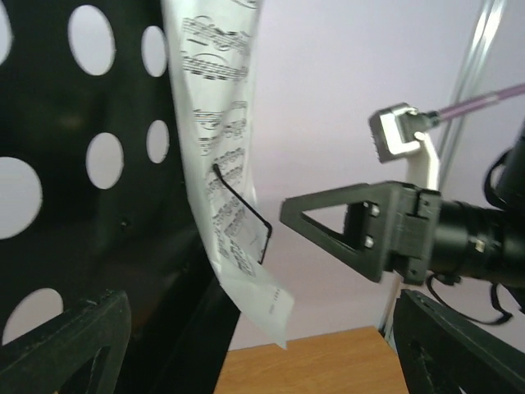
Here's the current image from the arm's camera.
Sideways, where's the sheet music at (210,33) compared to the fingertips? left: 2.9 cm
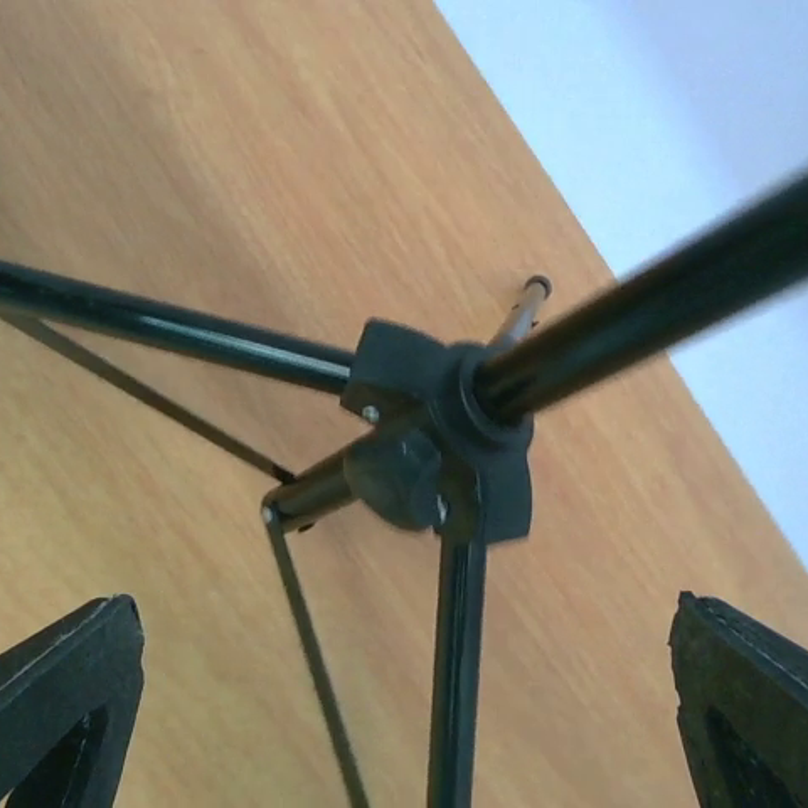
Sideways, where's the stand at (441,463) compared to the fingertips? right: 0.9 cm
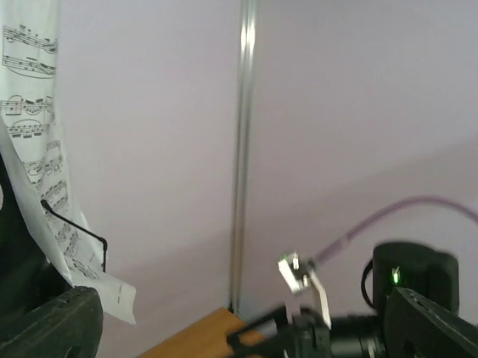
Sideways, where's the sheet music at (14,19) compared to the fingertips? left: 15.4 cm
